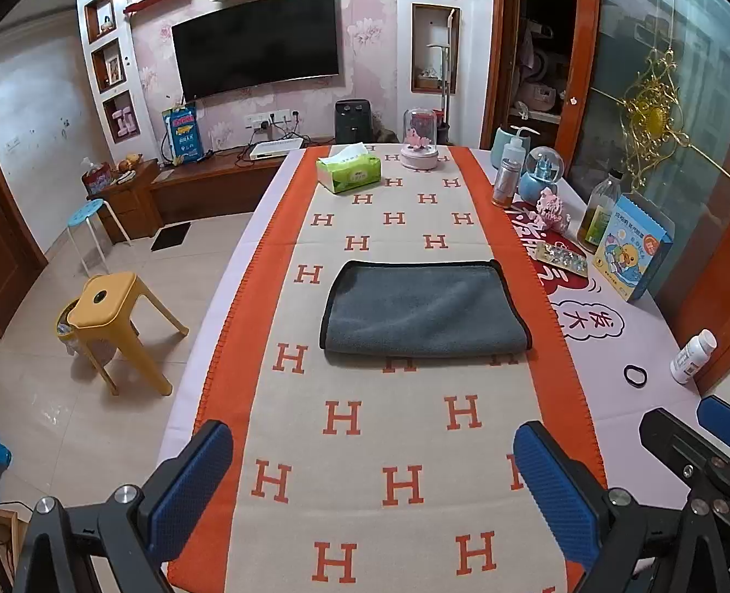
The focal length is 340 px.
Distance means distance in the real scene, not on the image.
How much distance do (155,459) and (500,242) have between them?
4.593 ft

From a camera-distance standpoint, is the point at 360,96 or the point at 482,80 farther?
the point at 360,96

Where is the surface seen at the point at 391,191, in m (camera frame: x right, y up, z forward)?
(0.062, 0.254, 0.787)

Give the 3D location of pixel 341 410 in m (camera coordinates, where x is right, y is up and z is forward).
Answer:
(-0.030, -0.141, 0.399)

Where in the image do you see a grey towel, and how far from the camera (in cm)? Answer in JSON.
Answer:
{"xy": [424, 308], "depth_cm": 49.1}

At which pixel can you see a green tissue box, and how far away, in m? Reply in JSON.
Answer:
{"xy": [349, 175], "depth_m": 0.772}

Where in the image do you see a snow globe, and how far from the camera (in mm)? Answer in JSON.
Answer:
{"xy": [541, 175], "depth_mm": 708}

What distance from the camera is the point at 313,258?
2.011 ft

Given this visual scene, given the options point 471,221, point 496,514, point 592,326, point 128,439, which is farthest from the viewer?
point 128,439

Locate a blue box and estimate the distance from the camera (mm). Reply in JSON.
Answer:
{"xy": [631, 248], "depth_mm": 483}

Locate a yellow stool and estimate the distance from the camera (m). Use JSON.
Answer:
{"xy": [110, 314], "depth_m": 0.961}

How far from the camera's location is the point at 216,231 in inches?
81.30

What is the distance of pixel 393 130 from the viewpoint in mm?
2131

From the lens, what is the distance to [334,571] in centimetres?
25.9

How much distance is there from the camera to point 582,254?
0.624 metres

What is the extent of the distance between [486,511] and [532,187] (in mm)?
719

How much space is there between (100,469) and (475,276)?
5.219 ft

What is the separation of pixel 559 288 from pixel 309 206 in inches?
21.98

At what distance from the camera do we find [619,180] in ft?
1.680

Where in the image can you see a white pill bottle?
[692,355]

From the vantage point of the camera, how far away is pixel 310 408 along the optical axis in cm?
40.2

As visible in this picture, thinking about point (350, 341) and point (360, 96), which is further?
point (360, 96)

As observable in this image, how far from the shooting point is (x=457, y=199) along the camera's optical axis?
0.760 meters
